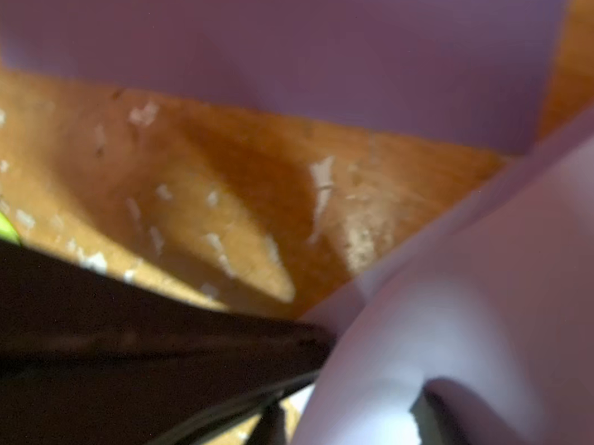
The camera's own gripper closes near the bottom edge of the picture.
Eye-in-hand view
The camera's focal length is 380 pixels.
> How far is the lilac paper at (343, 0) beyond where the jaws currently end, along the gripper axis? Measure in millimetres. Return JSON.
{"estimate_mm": 18}
